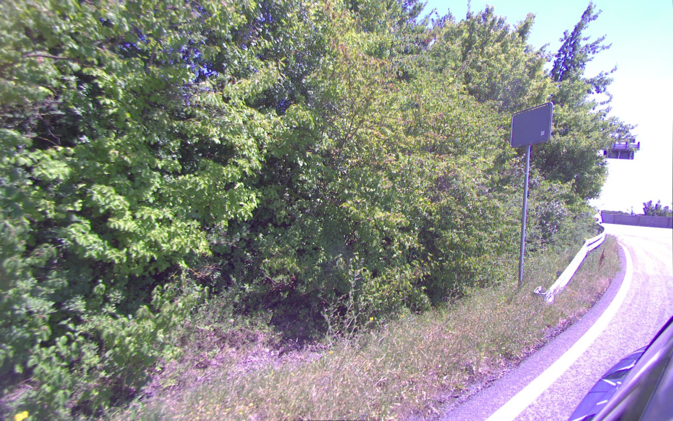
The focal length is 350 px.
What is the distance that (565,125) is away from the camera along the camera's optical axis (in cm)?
1346

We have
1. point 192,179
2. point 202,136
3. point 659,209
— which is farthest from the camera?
point 659,209

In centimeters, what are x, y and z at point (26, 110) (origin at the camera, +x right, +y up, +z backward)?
(-338, 102, -384)

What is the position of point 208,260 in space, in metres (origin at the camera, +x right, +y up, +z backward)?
(-1.86, -0.78, -5.26)

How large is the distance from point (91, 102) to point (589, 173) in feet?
53.5

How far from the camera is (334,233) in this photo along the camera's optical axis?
506cm

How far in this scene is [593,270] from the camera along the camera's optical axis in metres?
7.64

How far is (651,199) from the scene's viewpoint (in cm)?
4427

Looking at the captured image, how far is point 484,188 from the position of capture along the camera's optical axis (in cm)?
659

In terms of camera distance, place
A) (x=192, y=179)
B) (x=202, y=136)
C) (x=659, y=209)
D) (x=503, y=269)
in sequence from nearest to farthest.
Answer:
(x=192, y=179)
(x=202, y=136)
(x=503, y=269)
(x=659, y=209)

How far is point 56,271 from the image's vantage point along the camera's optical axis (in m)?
3.64

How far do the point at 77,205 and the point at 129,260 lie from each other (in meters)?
0.70

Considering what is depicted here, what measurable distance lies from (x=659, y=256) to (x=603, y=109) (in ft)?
18.8

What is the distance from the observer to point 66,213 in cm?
327

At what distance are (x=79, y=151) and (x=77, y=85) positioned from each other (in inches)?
26.6

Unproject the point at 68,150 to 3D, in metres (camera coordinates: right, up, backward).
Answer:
(-2.50, 0.51, -3.31)

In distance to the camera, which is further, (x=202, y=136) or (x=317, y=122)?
(x=317, y=122)

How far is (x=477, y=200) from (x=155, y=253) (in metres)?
5.04

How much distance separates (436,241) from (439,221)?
0.65 m

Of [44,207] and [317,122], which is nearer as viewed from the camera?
[44,207]

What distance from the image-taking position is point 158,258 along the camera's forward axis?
12.5ft

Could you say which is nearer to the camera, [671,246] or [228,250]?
[228,250]

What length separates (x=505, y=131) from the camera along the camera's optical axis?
8229mm
